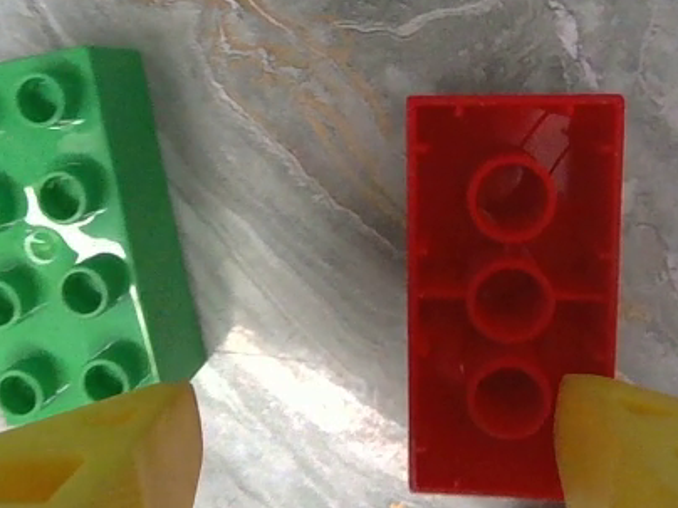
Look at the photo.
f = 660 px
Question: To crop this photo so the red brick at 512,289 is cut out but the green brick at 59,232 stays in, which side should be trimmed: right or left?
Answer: Right.

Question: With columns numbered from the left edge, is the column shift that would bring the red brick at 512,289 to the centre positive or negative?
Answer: Negative.

